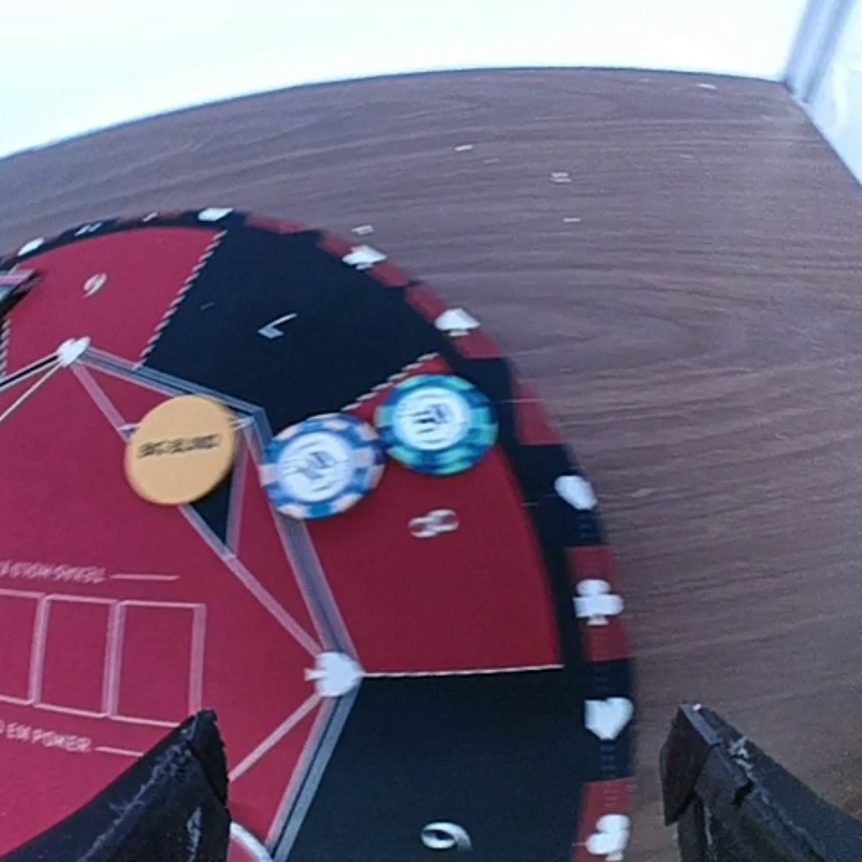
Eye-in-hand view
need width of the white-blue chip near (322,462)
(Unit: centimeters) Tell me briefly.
Approximately 4.6 cm.
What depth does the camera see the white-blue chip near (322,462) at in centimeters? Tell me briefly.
Roughly 22.1 cm from the viewpoint.
